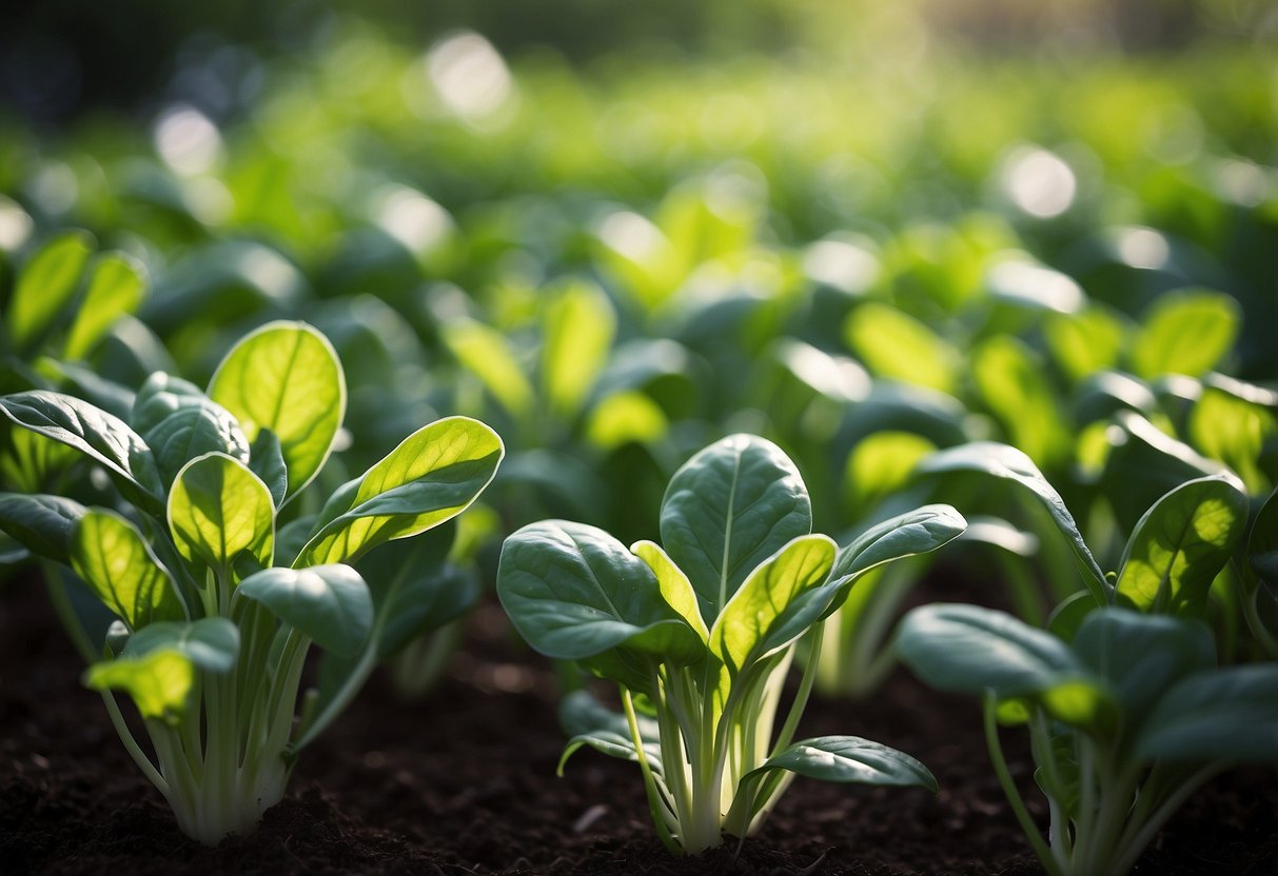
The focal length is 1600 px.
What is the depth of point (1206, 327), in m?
0.767
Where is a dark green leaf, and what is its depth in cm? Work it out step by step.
Pixel: (732, 516)
Endpoints: (694, 588), (771, 442)
Apparent size = sqrt((771 - 694)^2 + (588 - 442)^2) = 165 px
Real size ≈ 6.1 cm
Depth = focal length * real size / apparent size = 1600 * 6.1 / 165 = 59.2 cm
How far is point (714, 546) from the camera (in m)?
0.597
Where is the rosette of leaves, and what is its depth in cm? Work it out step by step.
Pixel: (708, 637)
Endpoints: (685, 465), (739, 837)
Apparent size = sqrt((739 - 685)^2 + (837 - 465)^2) = 376 px
Real size ≈ 13.5 cm
Depth = focal length * real size / apparent size = 1600 * 13.5 / 376 = 57.4 cm
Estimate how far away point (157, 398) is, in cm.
61.0
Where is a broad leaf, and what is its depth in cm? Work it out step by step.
Pixel: (409, 491)
Endpoints: (294, 564), (496, 434)
Apparent size = sqrt((496 - 294)^2 + (564 - 434)^2) = 240 px
Real size ≈ 8.7 cm
Depth = focal length * real size / apparent size = 1600 * 8.7 / 240 = 58.0 cm
